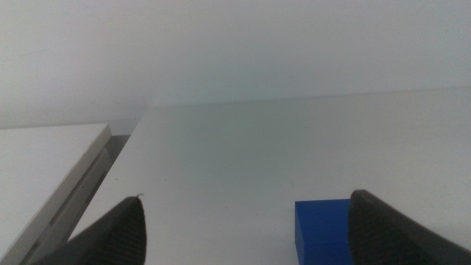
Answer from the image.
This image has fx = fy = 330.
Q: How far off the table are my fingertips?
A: About 0.173 m.
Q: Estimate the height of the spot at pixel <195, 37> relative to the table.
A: About 0.127 m.
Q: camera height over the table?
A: About 0.258 m.
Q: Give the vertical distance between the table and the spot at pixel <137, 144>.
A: About 0.000 m.
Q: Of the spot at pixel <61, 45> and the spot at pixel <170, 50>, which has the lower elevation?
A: The spot at pixel <170, 50>.
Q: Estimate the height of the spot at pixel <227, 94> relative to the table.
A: About 0.017 m.
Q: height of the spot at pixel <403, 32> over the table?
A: About 0.109 m.
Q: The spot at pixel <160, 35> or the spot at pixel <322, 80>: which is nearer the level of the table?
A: The spot at pixel <322, 80>.
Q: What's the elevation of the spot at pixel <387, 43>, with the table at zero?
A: About 0.093 m.
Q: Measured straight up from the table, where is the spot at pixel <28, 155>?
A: About 0.000 m.
